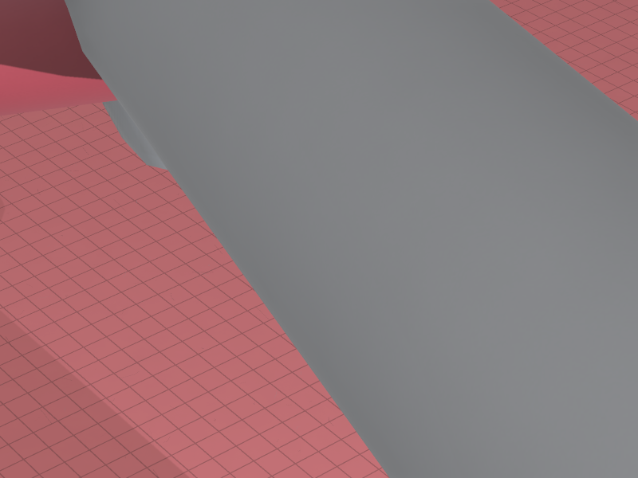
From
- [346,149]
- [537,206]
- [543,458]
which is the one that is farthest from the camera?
[346,149]

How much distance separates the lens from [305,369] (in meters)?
2.79

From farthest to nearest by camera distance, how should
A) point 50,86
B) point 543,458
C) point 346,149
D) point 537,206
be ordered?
point 50,86
point 346,149
point 537,206
point 543,458

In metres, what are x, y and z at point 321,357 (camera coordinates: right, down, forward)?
(0.001, 0.023, 0.376)

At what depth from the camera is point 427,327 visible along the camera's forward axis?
1.098ft

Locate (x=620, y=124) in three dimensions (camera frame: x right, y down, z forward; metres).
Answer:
(0.058, -0.022, 0.366)

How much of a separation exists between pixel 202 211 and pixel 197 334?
242.9 centimetres

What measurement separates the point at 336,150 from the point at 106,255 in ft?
8.81

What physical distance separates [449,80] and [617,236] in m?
0.07

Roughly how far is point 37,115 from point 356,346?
10.164ft

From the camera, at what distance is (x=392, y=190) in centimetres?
35.7

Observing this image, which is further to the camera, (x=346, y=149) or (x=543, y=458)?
(x=346, y=149)

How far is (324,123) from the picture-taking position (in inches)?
15.07

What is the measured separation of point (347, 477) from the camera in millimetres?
2596

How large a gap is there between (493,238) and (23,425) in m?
2.41

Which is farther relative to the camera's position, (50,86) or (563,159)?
(50,86)

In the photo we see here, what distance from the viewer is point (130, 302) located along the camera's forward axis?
2.93 m

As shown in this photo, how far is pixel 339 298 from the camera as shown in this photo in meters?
0.36

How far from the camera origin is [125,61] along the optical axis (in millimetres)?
473

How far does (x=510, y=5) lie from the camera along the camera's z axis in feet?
12.26

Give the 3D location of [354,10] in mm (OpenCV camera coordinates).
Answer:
(7, -48, 405)
